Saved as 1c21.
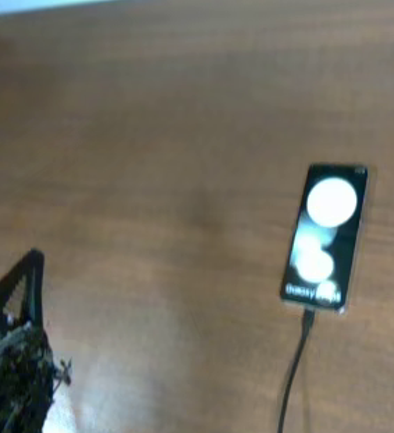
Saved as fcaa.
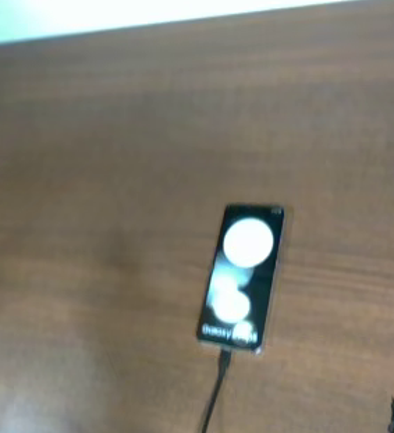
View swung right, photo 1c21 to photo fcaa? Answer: yes
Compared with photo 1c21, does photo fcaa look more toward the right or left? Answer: right
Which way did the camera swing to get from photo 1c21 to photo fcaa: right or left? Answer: right
